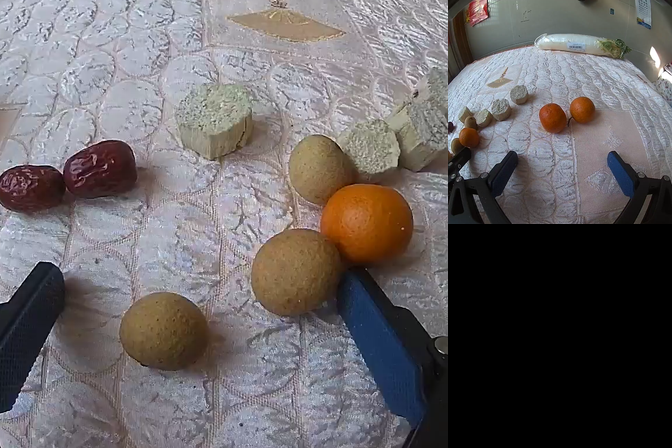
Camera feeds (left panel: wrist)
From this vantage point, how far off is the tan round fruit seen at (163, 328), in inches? 4 inches
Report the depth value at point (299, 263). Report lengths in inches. 4 inches
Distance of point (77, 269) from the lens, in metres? 0.12 metres
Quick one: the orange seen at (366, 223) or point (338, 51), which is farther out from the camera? point (338, 51)
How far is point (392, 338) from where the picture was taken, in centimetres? 8 centimetres
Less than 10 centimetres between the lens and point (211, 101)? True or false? false
